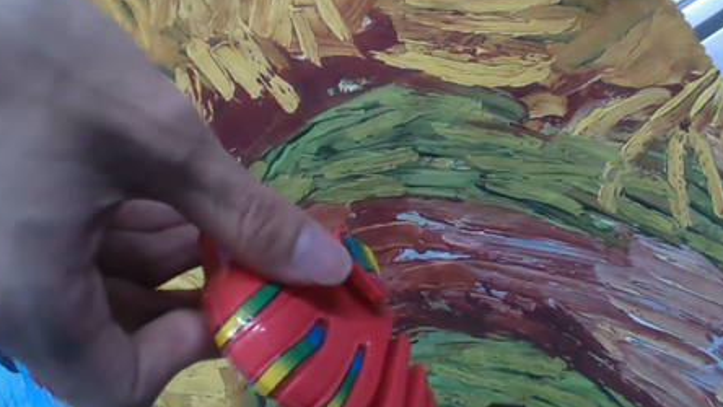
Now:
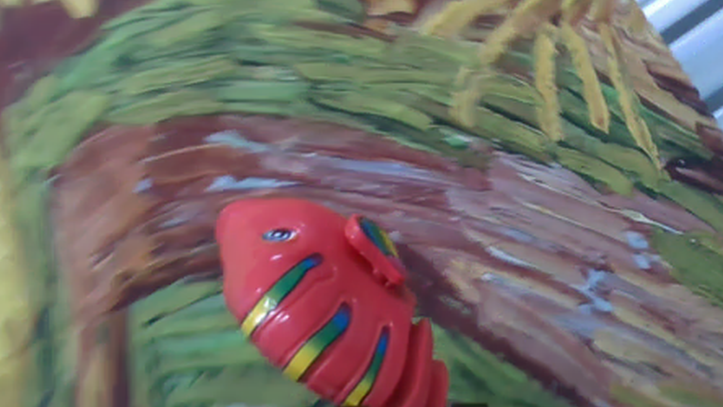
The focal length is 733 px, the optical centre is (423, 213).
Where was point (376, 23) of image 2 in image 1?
[535, 124]
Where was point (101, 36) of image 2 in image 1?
[304, 129]
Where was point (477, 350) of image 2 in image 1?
[620, 400]
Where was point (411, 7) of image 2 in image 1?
[563, 112]
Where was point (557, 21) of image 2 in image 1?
[686, 127]
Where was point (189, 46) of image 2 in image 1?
[379, 140]
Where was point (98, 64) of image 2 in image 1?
[302, 153]
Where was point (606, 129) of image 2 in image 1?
out of view
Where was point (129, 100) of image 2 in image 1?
[329, 183]
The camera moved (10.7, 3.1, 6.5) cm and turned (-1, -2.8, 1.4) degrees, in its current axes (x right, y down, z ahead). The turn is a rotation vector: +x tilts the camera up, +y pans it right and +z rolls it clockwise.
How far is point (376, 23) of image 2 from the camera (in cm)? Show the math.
Match in image 1: (535, 124)
Lens distortion: small
Without the rotation = (535, 124) rotated by (1, 2.8, -1.4) degrees = (570, 107)
Parallax in x = 570 − 376 = 194 px
Pixels from centre = 570 − 423 = 147 px
Depth = (focal length × move right − pixels from centre × move ahead) / parallax = (733 × 10.7 − 147 × 6.5) / 194 = (7843.1 − 955.5) / 194 = 6887.6 / 194 = 35.5 cm
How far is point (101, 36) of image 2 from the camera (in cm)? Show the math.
Match in image 1: (304, 129)
Lens distortion: small
Without the rotation = (304, 129) rotated by (1, 2.8, -1.4) degrees = (338, 119)
Parallax in x = 338 − 101 = 237 px
Pixels from centre = 338 − 423 = -85 px
Depth = (focal length × move right − pixels from centre × move ahead) / parallax = (733 × 10.7 − (-85) × 6.5) / 237 = (7843.1 − (-552.5)) / 237 = 8395.6 / 237 = 35.4 cm
